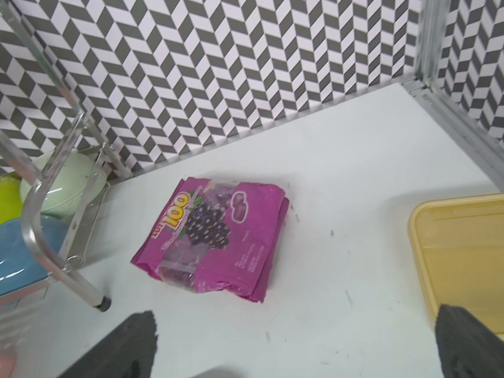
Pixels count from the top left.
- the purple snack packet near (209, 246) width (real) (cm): 15.8
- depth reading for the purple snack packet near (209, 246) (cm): 33.5
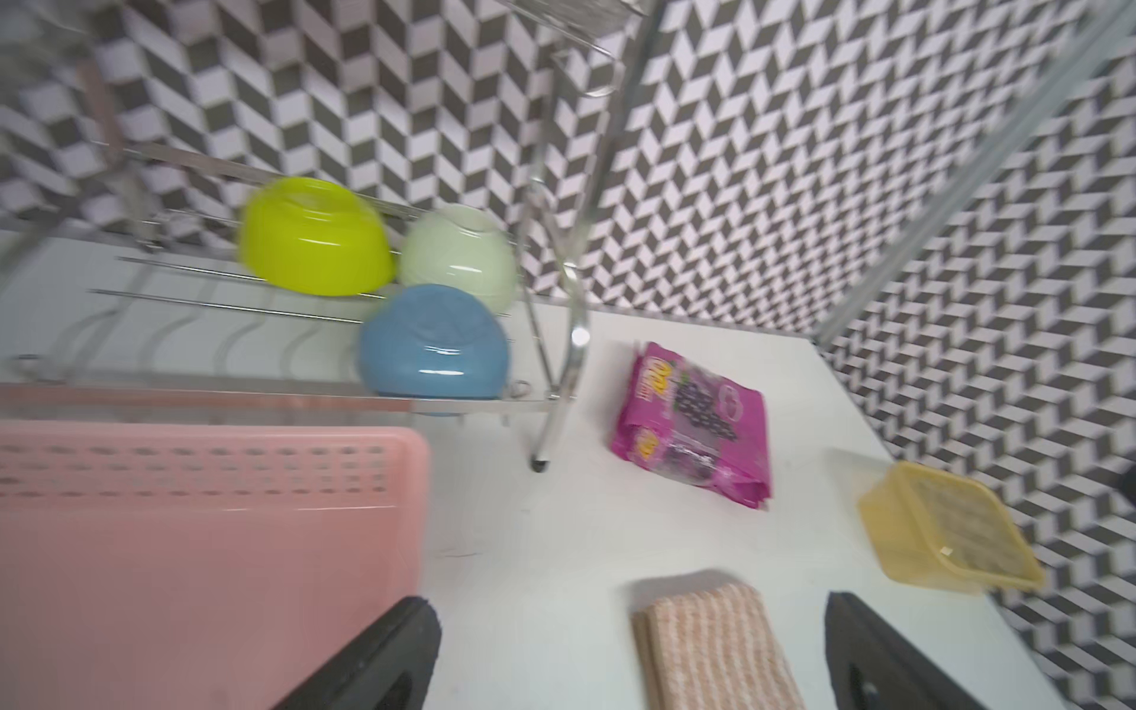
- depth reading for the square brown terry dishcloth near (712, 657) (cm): 31.4
